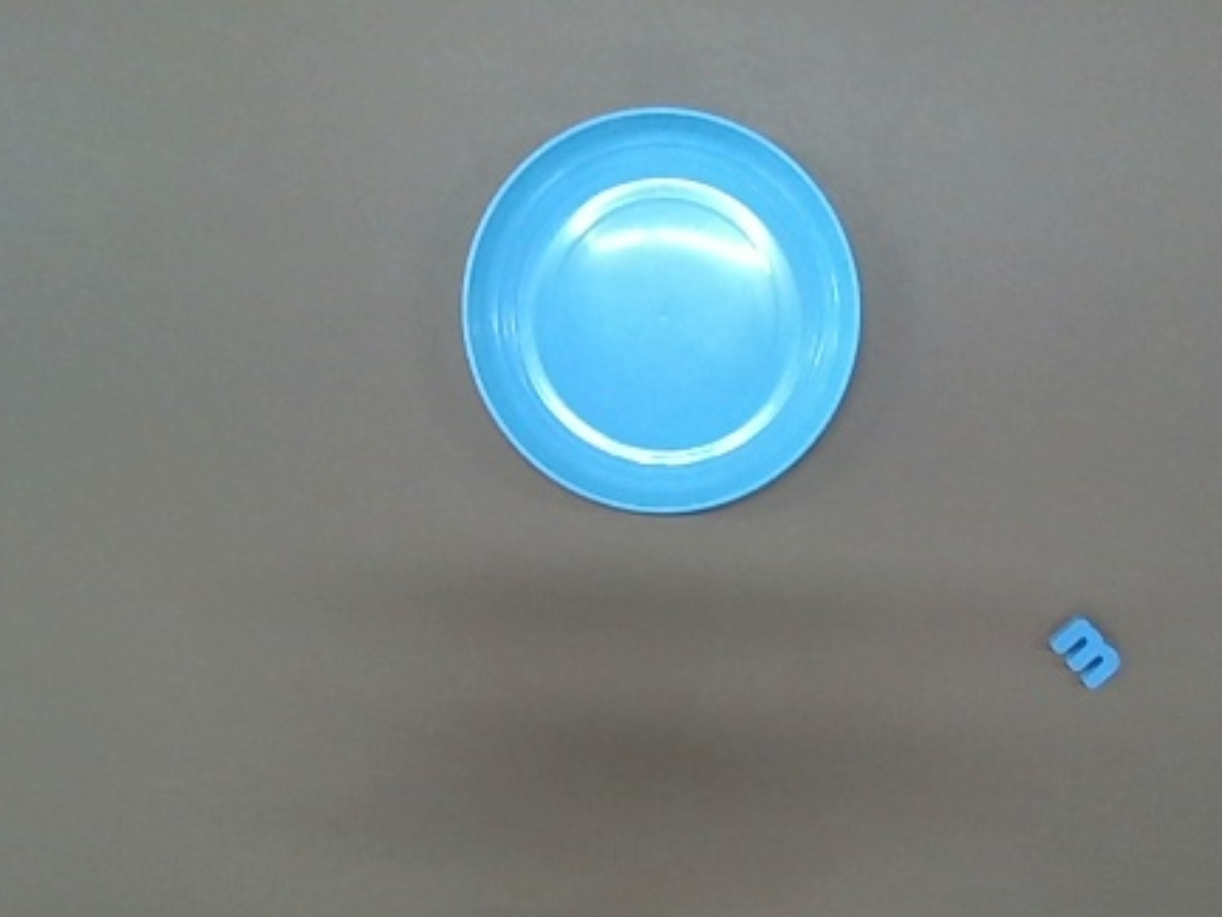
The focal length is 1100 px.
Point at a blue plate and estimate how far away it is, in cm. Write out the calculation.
Location: (660, 295)
Edges: (660, 108), (660, 510)
Apparent span = 510 - 108 = 402 px
Physical span: about 19.7 cm
Distance = focal length * physical span / apparent span = 1100 * 19.7 / 402 = 53.9 cm
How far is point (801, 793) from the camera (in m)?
0.609
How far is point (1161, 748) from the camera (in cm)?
60.4
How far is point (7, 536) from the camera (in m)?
0.588
